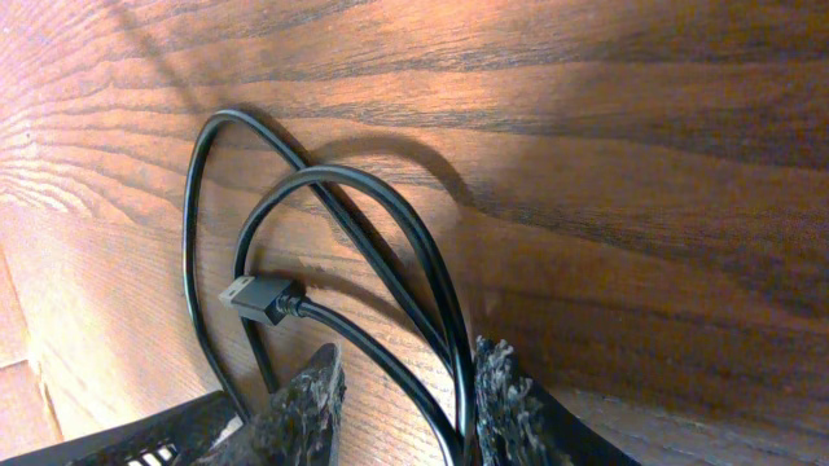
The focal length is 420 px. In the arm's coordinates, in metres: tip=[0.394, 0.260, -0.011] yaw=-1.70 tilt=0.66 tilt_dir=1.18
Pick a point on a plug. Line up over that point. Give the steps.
Plug: at (263, 297)
Spot straight below the gripper: (437, 363)
Error right in the picture ≈ -0.062 m
Error up in the picture ≈ 0.003 m
Picture right, in the arm's axes = (cos(yaw), sin(yaw)) = (cos(-1.70), sin(-1.70)) = (-0.129, -0.992)
Picture up, in the arm's axes = (-sin(yaw), cos(yaw)) = (0.992, -0.129)
Move = error right × picture right + error up × picture up = -0.062 × (-0.129, -0.992) + 0.003 × (0.992, -0.129) = (0.011, 0.061) m
Goal = tip + move = (0.394, 0.260) + (0.011, 0.061) = (0.405, 0.321) m
Distance to move = √(0.011² + 0.061²) = 0.062 m
Already lined up (within 0.02 m)? 0.062 ≥ 0.02, so no
